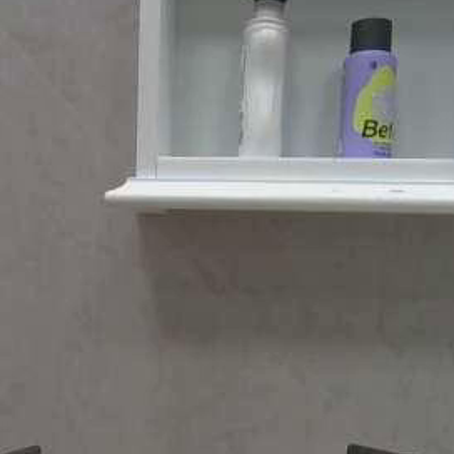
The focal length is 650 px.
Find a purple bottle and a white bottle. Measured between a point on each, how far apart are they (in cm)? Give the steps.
Purple bottle: at (371, 85), depth ≈ 54.1 cm
White bottle: at (262, 74), depth ≈ 55.1 cm
Gap in the image plane ≈ 9.0 cm
Depth gap = 55.1 - 54.1 = 1.0 cm
Total distance = √(gap in the image plane² + depth gap²) = √(9.0² + 1.0²) = 9.1 cm
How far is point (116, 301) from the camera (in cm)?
65.0
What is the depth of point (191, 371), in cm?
64.4
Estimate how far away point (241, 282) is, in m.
0.628
